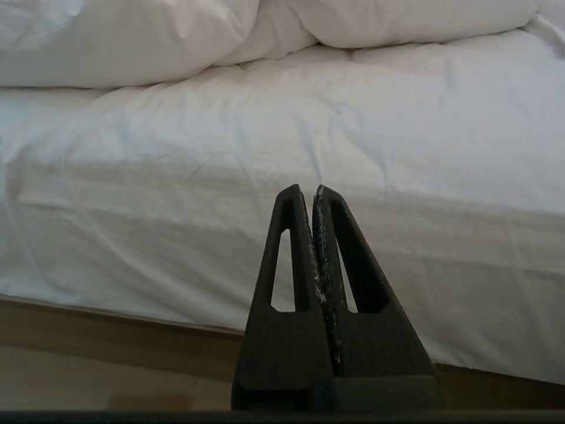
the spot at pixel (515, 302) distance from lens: 38.0cm
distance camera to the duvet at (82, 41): 41.5cm
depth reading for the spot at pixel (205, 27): 46.3cm
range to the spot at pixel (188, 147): 40.2cm
